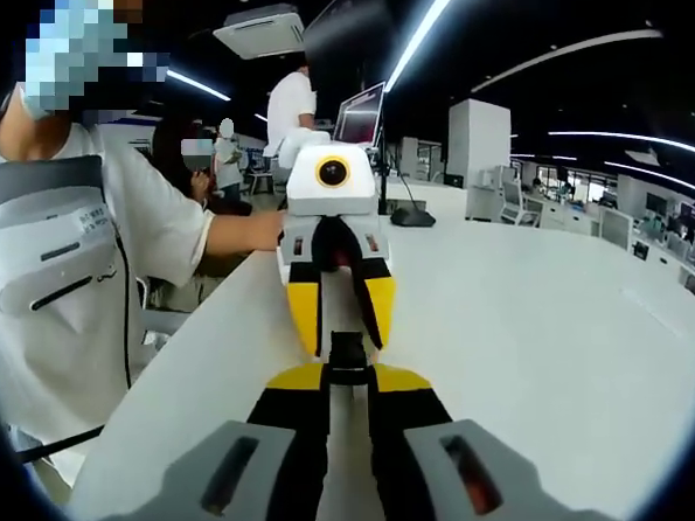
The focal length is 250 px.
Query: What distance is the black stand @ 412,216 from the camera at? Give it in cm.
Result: roughly 52.4 cm
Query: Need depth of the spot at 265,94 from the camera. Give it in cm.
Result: roughly 421.8 cm
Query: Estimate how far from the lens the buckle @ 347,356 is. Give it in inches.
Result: roughly 5.1 in
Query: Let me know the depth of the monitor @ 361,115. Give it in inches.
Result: roughly 31.4 in
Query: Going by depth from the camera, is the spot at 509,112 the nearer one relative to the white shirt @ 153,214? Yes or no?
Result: no
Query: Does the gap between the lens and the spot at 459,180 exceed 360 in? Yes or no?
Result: no
